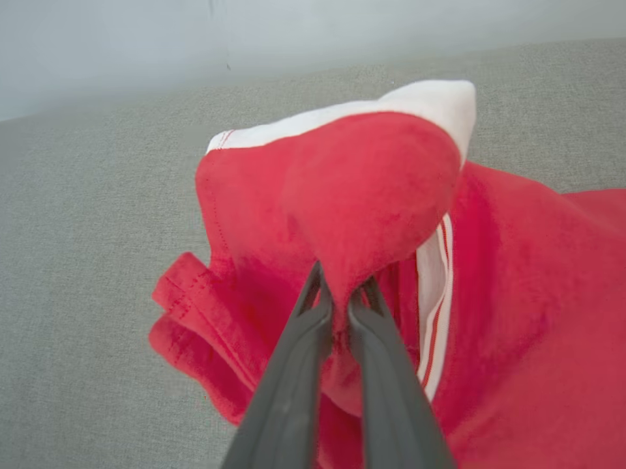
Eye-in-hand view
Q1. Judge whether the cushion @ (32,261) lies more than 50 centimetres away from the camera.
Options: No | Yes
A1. No

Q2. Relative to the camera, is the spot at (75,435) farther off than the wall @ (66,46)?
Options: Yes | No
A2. No

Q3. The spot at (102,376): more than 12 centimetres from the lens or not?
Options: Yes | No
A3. Yes

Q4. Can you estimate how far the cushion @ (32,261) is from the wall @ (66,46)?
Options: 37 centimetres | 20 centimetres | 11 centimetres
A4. 37 centimetres

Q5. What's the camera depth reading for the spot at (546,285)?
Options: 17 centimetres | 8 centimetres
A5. 17 centimetres

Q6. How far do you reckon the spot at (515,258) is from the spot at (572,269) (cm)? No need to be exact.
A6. 4 centimetres.

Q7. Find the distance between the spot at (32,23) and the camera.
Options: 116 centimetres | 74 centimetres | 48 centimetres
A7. 48 centimetres

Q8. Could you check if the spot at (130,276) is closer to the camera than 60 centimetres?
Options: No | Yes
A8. Yes

